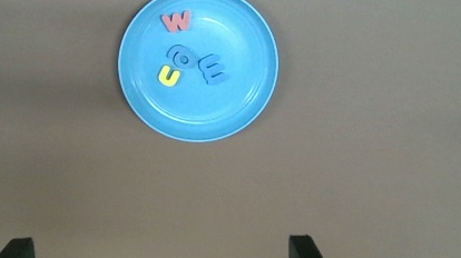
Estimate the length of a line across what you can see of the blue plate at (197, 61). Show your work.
Real size ≈ 19.7 cm
Edges: (118, 64), (277, 64)
Size in the image = 277 − 118 = 159 px
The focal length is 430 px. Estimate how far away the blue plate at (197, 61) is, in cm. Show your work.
Depth = focal length × real size ÷ size in the image = 430 × 19.7 ÷ 159 = 53.3 cm
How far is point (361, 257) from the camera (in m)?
0.636
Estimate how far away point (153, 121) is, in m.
0.555
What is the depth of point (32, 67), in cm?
55.6
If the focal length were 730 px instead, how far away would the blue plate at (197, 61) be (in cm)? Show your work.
Depth = focal length × real size ÷ size in the image = 730 × 19.7 ÷ 159 = 90.4 cm
